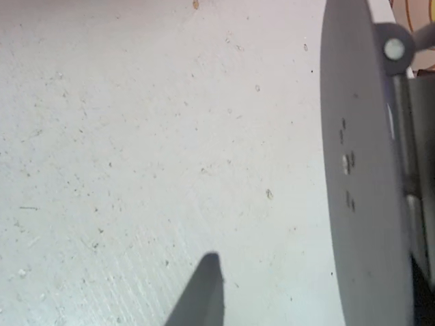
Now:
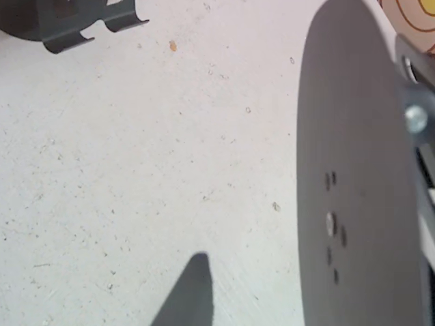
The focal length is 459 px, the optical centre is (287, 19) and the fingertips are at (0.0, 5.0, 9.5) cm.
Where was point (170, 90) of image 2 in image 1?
[186, 49]
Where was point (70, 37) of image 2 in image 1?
out of view
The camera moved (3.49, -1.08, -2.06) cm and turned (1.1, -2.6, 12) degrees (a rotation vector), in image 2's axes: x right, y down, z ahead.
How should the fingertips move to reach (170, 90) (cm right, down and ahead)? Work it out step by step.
Match in image 1: (186, 49)
Lens distortion: small
Without the rotation = (186, 49) rotated by (-1.1, 2.6, -12) degrees = (217, 76)
Parallax in x = 217 - 170 = 47 px
Pixels from centre = 217 - 287 = -70 px
Depth = (focal length · move right - pixels from centre · move ahead) / parallax = (459 · 3.49 - (-70) · (-2.06)) / 47 = (1601.91 - 144.2) / 47 = 1457.71 / 47 = 31.0 cm
Right of the camera ≈ -7.9 cm
Down from the camera ≈ 4.5 cm
Offset = (right, down, depth) - fingertips = (-7.9, 4.5, 31.0) - (0.0, 5.0, 9.5) = (-7.9, -0.5, 21.5) cm
Would the fingertips close on that exact spot? no
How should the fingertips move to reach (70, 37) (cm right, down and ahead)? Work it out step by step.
Match in image 1: out of view, so can't triangulate
Estimated depth ≈ 25.5 cm
Right of the camera = (x - centre x) · depth / focal length = (70 - 287) · 25.5 / 459 = -12.1 cm
Down from the camera = (y - centre y) · depth / focal length = (37 - 19) · 25.5 / 459 = 1.0 cm
Offset = (right, down, depth) - fingertips = (-12.1, 1.0, 25.5) - (0.0, 5.0, 9.5) = (-12.1, -4.0, 16.0) cm
Would the fingertips close on that exact spot? no
